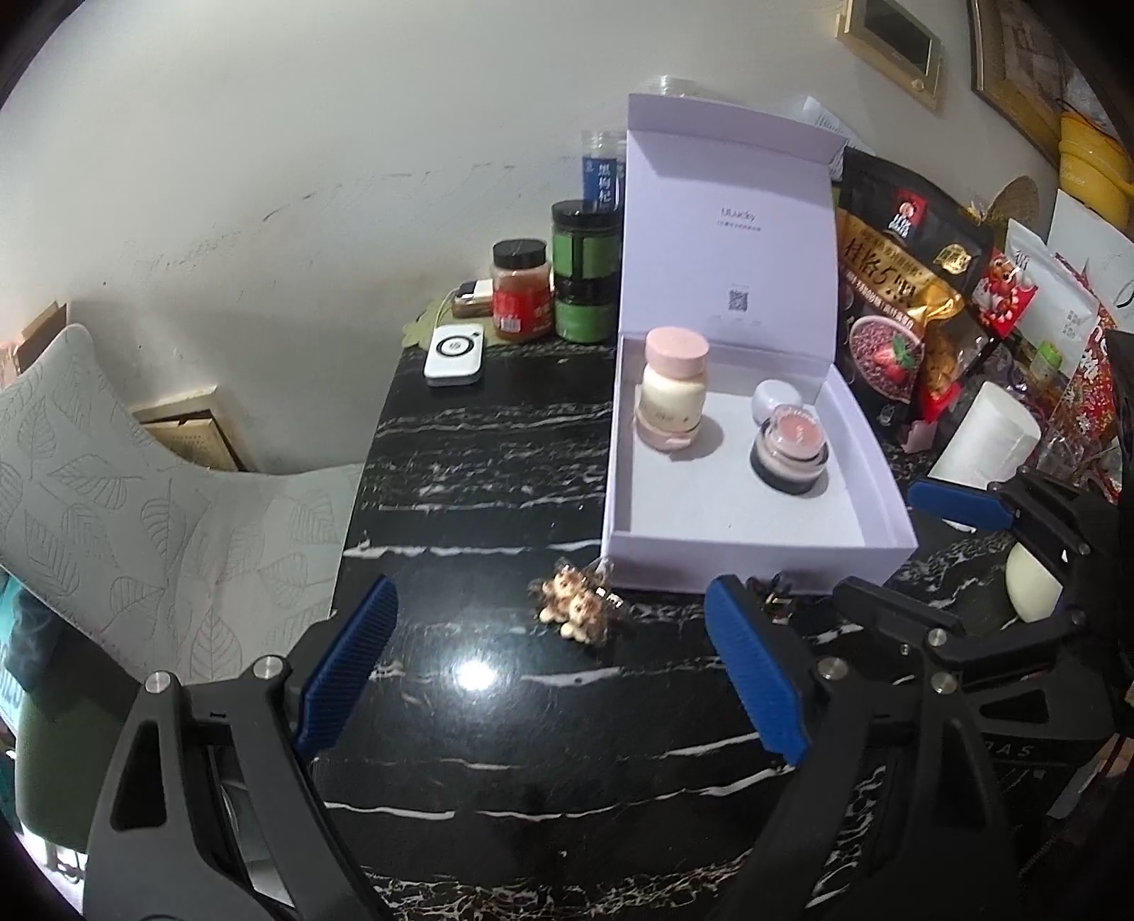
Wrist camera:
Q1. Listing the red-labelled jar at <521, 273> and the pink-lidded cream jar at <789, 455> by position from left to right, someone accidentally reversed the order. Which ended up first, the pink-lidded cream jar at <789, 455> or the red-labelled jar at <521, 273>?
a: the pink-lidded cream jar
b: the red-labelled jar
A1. a

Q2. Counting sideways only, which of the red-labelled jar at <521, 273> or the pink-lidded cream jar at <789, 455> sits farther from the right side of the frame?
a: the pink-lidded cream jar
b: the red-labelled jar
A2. b

